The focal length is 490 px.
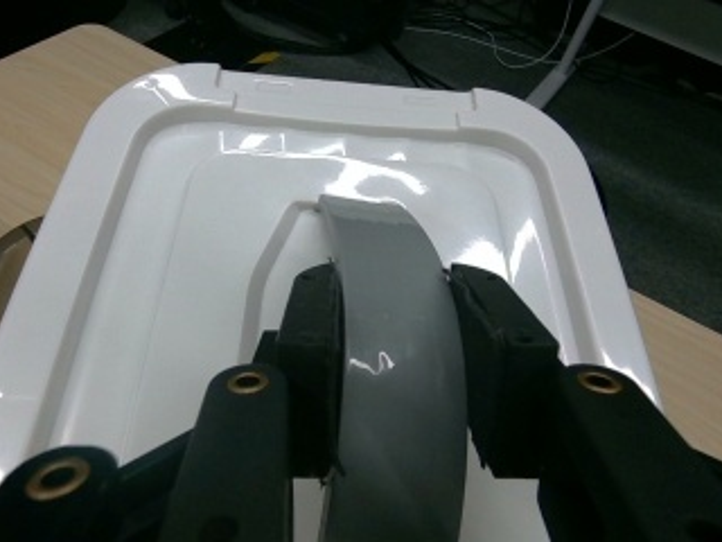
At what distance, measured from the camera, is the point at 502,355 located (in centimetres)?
7.2

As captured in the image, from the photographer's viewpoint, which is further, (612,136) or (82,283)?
(612,136)

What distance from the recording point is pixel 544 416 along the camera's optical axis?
0.073 metres

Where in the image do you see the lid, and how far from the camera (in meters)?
(199, 213), 0.141 meters

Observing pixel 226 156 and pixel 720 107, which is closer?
pixel 226 156

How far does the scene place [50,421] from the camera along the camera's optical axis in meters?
0.093

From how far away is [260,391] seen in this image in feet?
0.216

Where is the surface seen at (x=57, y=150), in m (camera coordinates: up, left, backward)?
(0.114, 0.287, -0.456)

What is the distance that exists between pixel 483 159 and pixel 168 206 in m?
0.103

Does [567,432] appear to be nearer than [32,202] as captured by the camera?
Yes

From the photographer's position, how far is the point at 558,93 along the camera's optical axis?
180.8cm

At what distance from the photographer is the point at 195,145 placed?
15.9 centimetres

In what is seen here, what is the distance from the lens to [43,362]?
9.4 centimetres

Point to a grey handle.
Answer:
(377, 265)

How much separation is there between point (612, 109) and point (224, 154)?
1.981 metres

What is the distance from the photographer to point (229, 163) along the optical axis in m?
0.156

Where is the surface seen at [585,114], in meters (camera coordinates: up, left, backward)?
(0.559, -0.799, -1.756)

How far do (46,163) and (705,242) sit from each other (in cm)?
164.4

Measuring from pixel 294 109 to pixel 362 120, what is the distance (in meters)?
0.023
